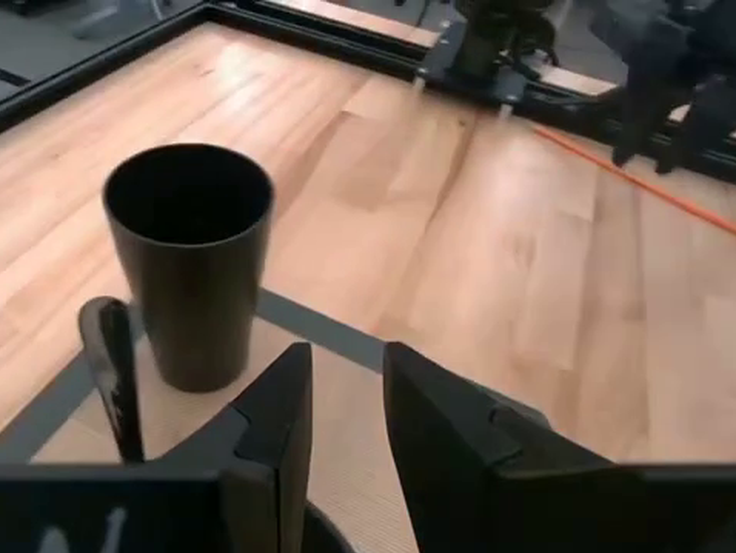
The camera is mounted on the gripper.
- Say how far the tool tip is from the black cup at (188, 264). Roughly is fine.
- 12 centimeters
- Give me the range from the camera to the dark utensil at (111, 378). Roughly is fine.
- 19 centimeters
- How much do I need to move up or down, in my own frame, to center the gripper on the dark utensil at (111, 378)? Roughly is fine.
- down by 4 centimeters
- How far do I shift left or right to line up with the dark utensil at (111, 378)? Roughly is fine.
- left by 8 centimeters
